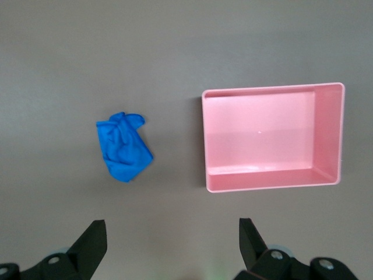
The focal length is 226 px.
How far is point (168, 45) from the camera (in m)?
0.578
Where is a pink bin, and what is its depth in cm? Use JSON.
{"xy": [271, 137], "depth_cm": 61.6}
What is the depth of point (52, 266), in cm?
9.9
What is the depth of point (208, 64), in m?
0.586
